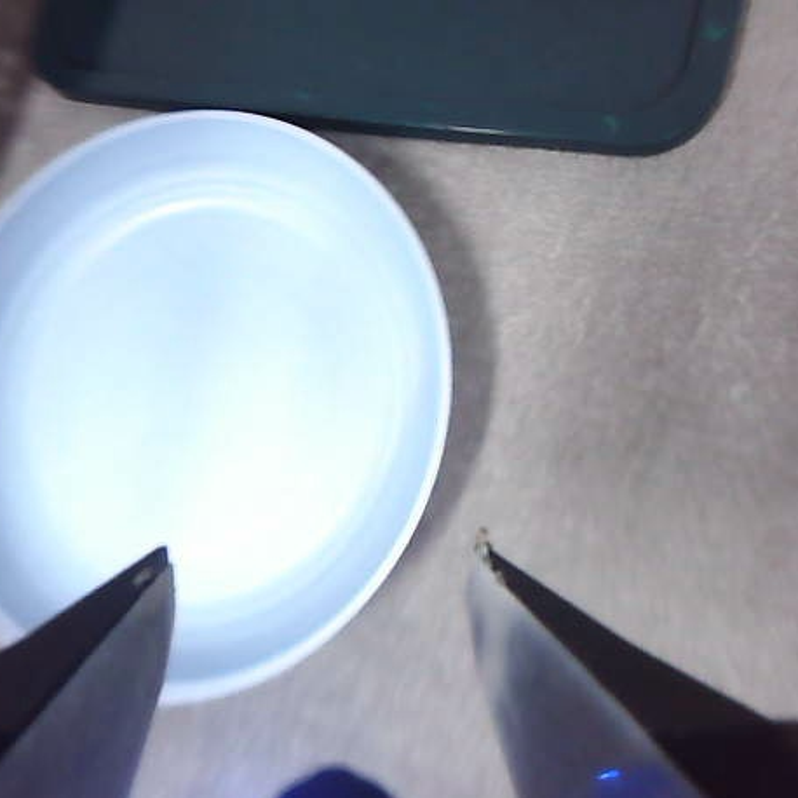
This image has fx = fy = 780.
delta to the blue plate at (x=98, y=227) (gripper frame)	0.091m to the left, 0.028m up, 0.219m forward
